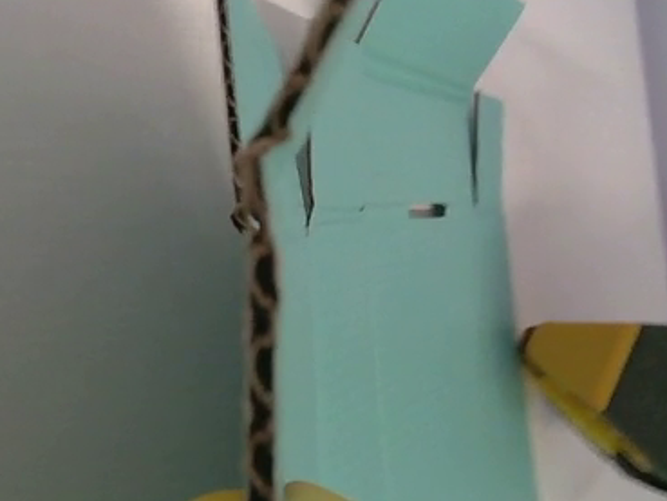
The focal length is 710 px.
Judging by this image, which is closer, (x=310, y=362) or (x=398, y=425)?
(x=310, y=362)

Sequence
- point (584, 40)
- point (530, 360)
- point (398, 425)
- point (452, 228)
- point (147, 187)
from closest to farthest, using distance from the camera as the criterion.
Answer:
point (147, 187)
point (398, 425)
point (452, 228)
point (530, 360)
point (584, 40)

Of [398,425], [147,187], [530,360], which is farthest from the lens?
[530,360]

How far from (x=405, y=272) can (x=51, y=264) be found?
13.7 centimetres

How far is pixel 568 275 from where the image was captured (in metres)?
0.408

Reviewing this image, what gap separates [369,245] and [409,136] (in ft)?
0.175

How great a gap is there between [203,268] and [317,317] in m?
0.041

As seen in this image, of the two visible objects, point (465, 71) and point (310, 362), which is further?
point (465, 71)

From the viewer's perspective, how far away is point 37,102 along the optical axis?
0.425 ft

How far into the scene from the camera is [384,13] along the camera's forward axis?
0.236m

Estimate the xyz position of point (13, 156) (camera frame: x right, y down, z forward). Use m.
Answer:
(-0.058, -0.017, 0.124)

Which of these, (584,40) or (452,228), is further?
(584,40)

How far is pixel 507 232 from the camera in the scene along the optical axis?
0.335m

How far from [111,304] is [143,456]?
3.2cm

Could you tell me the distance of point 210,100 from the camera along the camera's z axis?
0.566 feet

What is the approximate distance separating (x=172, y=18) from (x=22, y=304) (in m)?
0.079

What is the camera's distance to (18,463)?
0.118 meters

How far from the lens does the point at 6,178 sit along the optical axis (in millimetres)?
122

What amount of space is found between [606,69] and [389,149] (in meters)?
0.371

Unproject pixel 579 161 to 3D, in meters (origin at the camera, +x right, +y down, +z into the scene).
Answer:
(0.149, -0.054, 0.453)

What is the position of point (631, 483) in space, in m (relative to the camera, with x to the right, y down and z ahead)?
(0.190, 0.150, 0.475)

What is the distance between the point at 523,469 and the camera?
12.39 inches

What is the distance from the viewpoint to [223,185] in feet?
0.567
